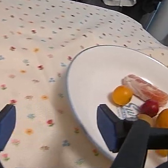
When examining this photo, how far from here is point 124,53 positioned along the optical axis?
0.327 metres

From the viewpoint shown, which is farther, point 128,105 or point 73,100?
point 128,105

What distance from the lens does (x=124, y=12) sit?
120.7 centimetres

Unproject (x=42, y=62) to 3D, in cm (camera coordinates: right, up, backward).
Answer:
(-5.5, 2.8, -29.6)

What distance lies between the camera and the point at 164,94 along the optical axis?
305 millimetres

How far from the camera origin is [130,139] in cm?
9.0

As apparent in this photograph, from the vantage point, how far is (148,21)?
1333 millimetres

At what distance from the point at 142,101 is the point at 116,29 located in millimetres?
209

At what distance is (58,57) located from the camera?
1.027ft

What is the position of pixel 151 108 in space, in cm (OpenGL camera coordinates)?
(8.7, -3.3, -27.8)

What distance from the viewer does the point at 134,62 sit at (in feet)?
1.089

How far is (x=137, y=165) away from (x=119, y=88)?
0.213 m

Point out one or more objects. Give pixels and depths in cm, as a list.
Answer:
- floral-print tablecloth [0,42]: 28.6 cm
- round white ceramic plate [89,65]: 28.4 cm

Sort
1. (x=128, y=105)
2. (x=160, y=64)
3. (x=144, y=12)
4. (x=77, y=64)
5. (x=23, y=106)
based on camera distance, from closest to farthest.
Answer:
(x=23, y=106) < (x=77, y=64) < (x=128, y=105) < (x=160, y=64) < (x=144, y=12)

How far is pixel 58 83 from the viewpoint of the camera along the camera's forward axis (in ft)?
0.917

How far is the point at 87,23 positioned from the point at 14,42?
187 mm

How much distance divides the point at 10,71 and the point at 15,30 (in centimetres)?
9.3

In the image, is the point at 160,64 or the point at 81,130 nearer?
the point at 81,130
